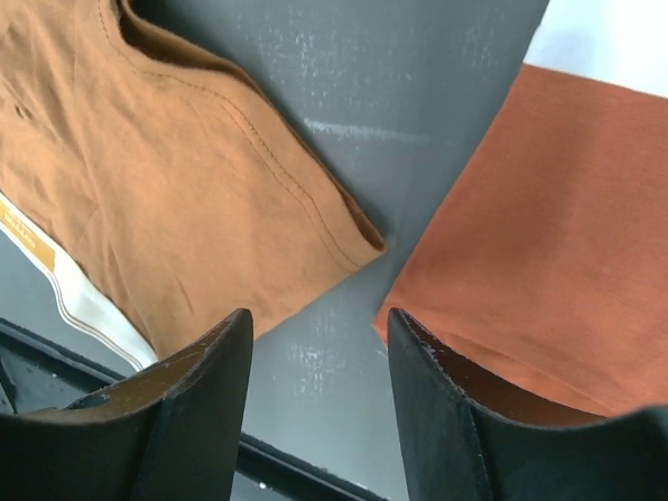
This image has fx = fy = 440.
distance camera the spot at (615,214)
11.7 cm.

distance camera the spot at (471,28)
11.6 cm.

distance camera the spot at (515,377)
15.0 cm.

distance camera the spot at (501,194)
12.9 cm.

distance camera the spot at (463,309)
15.0 cm.

